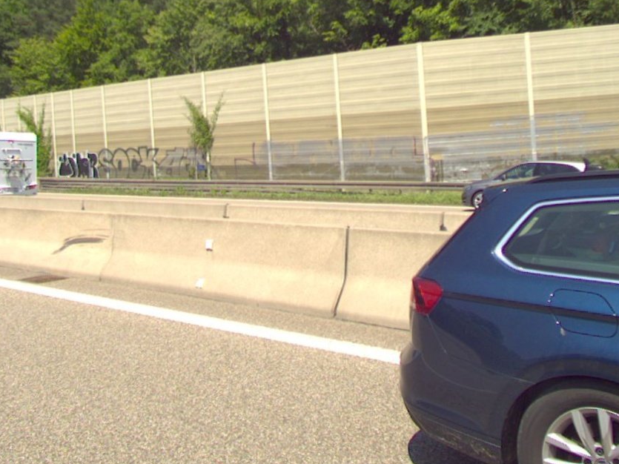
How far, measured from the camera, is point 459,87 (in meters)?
28.8

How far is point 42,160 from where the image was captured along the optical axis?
24975 millimetres

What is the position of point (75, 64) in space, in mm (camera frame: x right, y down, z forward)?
(-18798, -13018, 57313)

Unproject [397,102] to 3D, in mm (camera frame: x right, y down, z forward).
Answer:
(3533, -5079, 29732)

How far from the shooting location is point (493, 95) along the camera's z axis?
2871 cm

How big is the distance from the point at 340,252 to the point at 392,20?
2797 cm

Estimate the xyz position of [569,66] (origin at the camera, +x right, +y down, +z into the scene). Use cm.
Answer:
(984, -614, 2829)

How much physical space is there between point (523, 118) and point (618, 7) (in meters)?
6.60

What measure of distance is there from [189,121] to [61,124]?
36.1 ft

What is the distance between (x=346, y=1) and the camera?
33954 mm

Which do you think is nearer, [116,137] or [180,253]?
[180,253]

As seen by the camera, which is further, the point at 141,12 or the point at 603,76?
the point at 141,12

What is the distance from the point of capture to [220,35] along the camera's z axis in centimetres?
3714

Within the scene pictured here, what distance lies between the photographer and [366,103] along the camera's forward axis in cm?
3057

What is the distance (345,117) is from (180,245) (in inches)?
932

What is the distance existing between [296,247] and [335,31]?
97.7ft

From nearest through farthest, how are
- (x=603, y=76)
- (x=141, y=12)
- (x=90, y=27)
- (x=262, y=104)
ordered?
(x=603, y=76) < (x=262, y=104) < (x=90, y=27) < (x=141, y=12)

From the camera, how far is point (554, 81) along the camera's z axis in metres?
28.4

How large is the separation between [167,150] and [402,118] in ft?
45.3

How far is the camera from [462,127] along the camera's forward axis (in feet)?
95.0

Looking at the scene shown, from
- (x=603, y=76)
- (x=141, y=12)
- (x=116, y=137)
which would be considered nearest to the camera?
(x=603, y=76)

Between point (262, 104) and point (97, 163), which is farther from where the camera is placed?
point (97, 163)

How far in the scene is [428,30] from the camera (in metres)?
31.3
